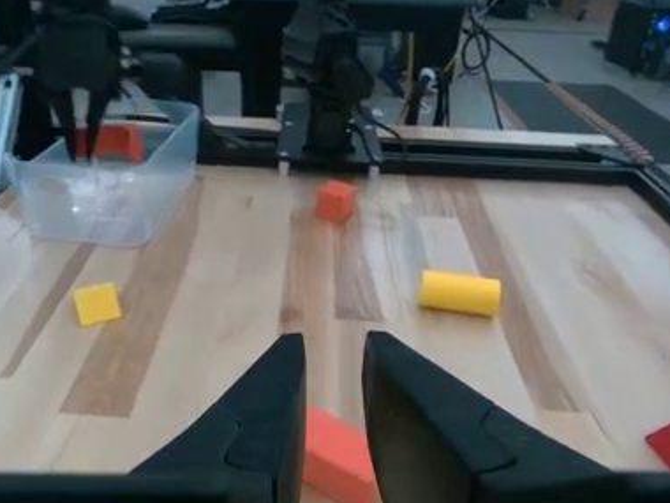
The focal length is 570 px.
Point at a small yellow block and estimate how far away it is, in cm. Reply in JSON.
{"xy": [94, 299], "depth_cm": 44.9}
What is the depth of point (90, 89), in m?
0.463
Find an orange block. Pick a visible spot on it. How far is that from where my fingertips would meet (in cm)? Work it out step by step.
Where the fingertips would meet: pixel (335, 359), depth ≈ 10.9 cm
Orange block: pixel (337, 457), depth ≈ 30.6 cm
Ahead = object depth - fingertip depth = 30.6 - 10.9 = 19.7 cm
Right of the fingertips ≈ 2.0 cm
Down from the fingertips ≈ 8.6 cm
Straight-line distance = sqrt(ahead^2 + right^2 + down^2) = sqrt(19.7^2 + 2.0^2 + 8.6^2) = 21.6 cm
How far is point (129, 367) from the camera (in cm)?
40.1
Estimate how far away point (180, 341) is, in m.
0.428
